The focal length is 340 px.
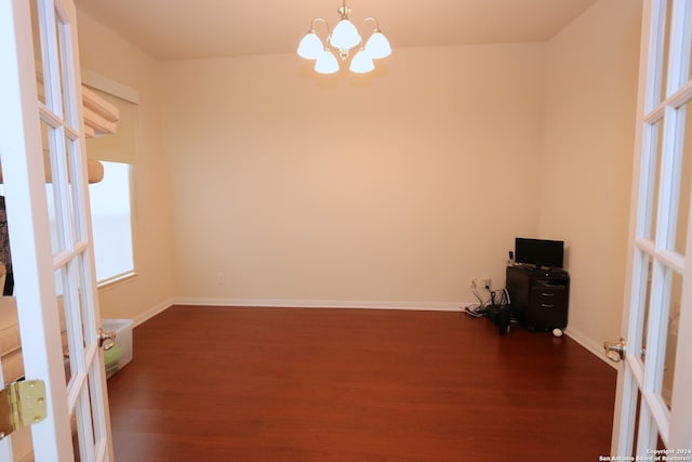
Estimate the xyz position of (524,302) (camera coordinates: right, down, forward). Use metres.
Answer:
(1.67, 0.67, 3.14)

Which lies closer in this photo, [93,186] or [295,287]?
[93,186]

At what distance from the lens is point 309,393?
2.22m

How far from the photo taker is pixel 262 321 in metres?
3.46

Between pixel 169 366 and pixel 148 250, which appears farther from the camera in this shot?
pixel 148 250

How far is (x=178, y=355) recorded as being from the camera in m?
2.76

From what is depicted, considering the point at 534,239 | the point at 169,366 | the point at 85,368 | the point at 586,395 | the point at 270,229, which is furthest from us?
the point at 270,229

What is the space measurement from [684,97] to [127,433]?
2.66m

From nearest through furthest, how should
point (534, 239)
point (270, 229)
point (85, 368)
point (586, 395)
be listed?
point (85, 368) < point (586, 395) < point (534, 239) < point (270, 229)

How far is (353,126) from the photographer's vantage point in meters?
3.61

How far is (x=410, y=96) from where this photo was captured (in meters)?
3.53

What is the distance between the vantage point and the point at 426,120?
3541 millimetres

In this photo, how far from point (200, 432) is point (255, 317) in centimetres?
173

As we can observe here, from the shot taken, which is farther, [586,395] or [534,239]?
[534,239]

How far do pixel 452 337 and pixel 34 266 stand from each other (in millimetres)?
3042

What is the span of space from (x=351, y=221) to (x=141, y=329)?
237 centimetres

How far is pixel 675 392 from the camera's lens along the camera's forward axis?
63cm

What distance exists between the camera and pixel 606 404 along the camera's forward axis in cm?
207

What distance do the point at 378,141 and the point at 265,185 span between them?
134cm

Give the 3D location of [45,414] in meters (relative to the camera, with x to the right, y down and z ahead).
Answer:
(-0.54, 0.33, 0.60)

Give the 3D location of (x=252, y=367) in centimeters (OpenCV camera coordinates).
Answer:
(-71, 103, 256)

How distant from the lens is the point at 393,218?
3.69 meters

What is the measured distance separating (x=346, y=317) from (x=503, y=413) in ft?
5.98
